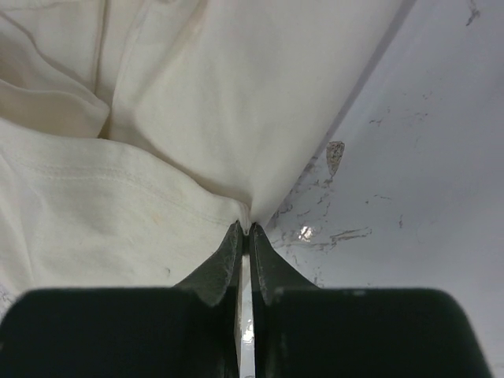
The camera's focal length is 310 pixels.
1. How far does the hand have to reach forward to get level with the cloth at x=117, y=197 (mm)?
about 17 millimetres
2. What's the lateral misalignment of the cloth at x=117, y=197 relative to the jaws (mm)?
left: 65 millimetres
